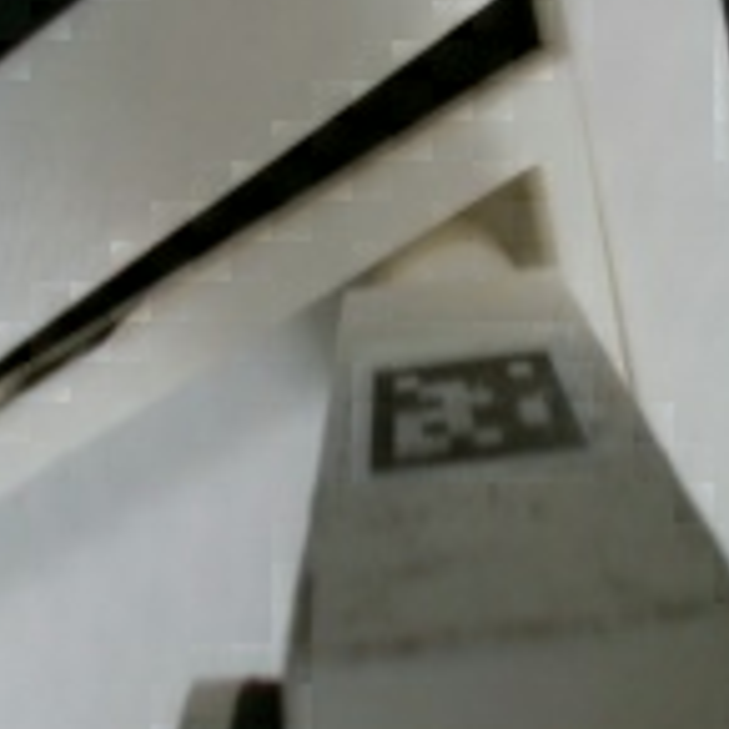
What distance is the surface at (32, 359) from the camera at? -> around 11.8 cm
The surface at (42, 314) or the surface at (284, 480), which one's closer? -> the surface at (42, 314)
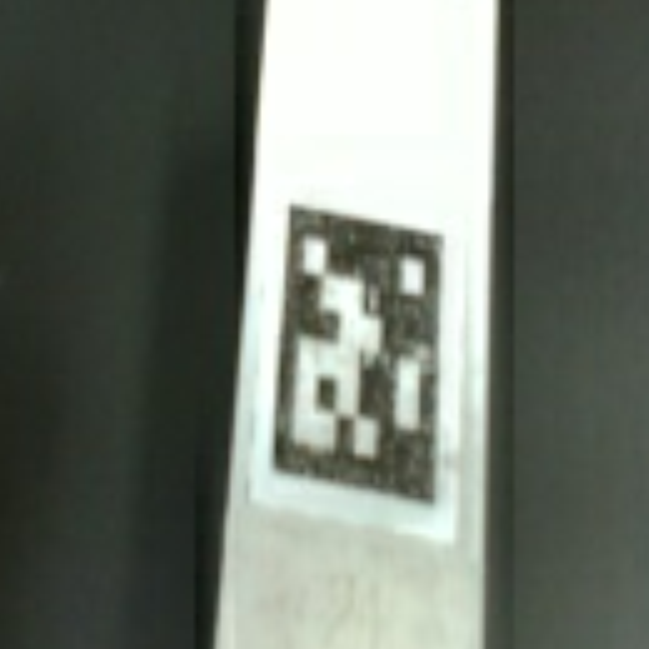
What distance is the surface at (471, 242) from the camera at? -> around 10.2 cm
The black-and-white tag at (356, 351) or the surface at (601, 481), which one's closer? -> the black-and-white tag at (356, 351)
